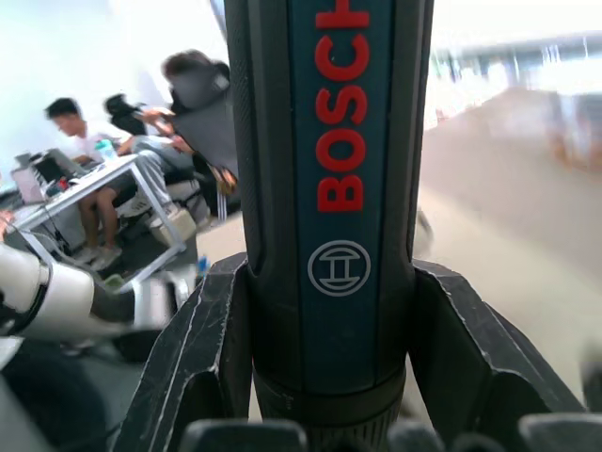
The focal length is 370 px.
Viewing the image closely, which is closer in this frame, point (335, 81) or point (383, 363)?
point (335, 81)

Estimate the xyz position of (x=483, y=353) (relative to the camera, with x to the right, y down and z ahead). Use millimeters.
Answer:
(29, 21, 58)

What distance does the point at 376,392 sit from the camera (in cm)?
8.0

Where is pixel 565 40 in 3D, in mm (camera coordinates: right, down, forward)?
(563, -386, 775)

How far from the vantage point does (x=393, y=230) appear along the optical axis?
0.218ft

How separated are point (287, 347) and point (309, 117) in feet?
0.15

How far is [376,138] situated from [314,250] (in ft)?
0.07

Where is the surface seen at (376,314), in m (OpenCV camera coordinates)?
(0.015, 0.018, 0.072)

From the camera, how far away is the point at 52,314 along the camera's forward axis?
0.898ft

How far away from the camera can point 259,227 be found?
2.67 inches

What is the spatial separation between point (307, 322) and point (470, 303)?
3.0 cm

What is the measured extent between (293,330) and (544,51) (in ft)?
3.34

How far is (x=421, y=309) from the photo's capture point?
7.8 cm

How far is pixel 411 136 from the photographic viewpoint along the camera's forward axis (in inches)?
2.44

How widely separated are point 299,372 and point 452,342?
0.103ft

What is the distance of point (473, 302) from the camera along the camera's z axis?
67 millimetres

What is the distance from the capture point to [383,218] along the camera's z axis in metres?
0.07

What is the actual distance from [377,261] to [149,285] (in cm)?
30.6

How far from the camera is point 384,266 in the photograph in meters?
0.07
